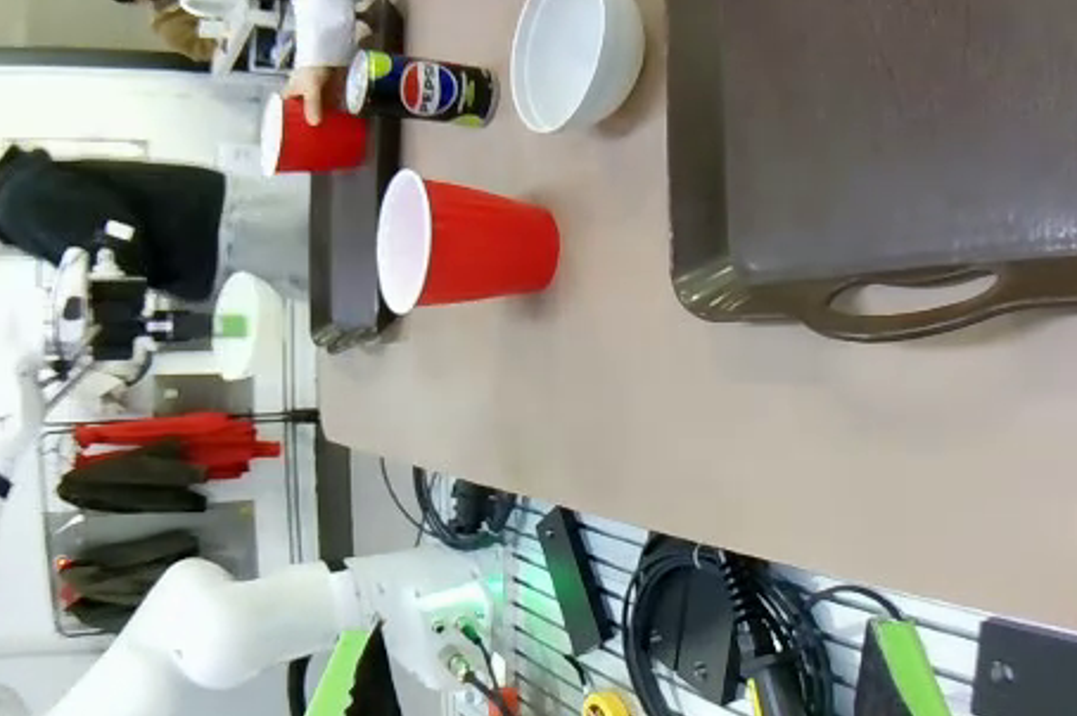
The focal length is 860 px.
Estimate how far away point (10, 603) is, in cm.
327.2
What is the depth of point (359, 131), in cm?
94.0
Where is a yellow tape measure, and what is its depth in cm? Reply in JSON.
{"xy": [606, 714], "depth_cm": 80.6}
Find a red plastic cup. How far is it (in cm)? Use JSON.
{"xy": [456, 243], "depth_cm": 54.6}
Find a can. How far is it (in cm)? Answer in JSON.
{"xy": [390, 86], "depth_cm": 62.6}
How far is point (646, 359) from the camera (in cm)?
52.0
